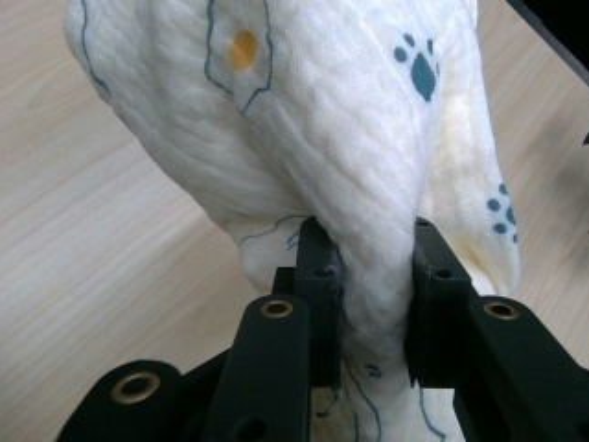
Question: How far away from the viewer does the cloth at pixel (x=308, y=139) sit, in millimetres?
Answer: 81 mm

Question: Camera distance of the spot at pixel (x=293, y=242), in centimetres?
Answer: 10.7 cm

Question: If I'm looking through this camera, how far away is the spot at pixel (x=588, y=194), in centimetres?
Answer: 36.4 cm

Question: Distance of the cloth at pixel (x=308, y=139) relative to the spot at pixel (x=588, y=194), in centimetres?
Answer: 40.1 cm

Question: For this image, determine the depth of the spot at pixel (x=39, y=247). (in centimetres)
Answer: 24.2 cm

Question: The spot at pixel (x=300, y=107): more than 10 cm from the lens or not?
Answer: no

